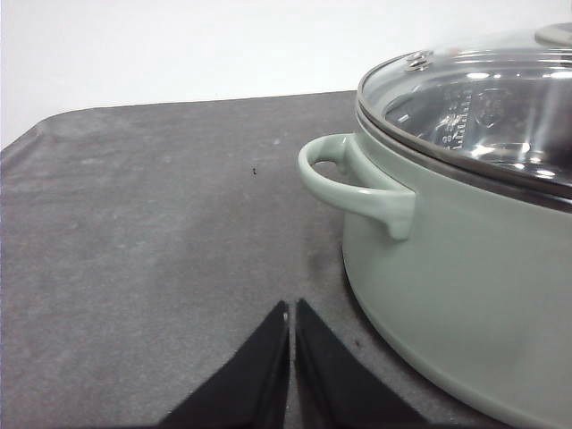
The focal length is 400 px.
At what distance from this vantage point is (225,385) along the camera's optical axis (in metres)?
0.080

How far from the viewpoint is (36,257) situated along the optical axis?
35.4 centimetres

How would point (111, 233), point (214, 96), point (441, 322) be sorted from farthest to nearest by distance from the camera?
point (214, 96) > point (111, 233) > point (441, 322)

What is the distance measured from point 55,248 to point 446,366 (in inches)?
13.17

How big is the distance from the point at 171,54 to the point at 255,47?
136mm

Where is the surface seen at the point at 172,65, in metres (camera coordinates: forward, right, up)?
(0.670, -0.205, 0.244)

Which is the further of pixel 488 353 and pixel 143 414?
pixel 143 414

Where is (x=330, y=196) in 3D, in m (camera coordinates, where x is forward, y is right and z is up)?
(0.181, 0.015, 0.008)

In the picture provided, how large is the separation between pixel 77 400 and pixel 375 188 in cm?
21.0

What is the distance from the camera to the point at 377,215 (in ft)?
0.587

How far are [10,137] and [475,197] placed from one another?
31.25 inches

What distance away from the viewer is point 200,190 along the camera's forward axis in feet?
1.450

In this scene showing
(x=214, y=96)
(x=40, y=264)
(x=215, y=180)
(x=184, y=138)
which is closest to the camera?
(x=40, y=264)

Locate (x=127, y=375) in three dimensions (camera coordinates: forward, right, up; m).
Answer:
(0.251, -0.104, -0.100)

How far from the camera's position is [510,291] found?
6.10 inches

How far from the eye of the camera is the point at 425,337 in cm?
20.6

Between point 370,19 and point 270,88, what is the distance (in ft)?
0.647

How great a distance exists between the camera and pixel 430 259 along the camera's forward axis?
18.1 centimetres

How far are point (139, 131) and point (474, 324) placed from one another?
1.836 feet

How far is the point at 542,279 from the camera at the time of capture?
14.5 cm

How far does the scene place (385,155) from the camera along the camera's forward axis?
0.609 feet

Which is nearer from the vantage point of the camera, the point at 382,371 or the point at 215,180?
the point at 382,371

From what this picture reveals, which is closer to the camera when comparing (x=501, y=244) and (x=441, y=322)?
(x=501, y=244)
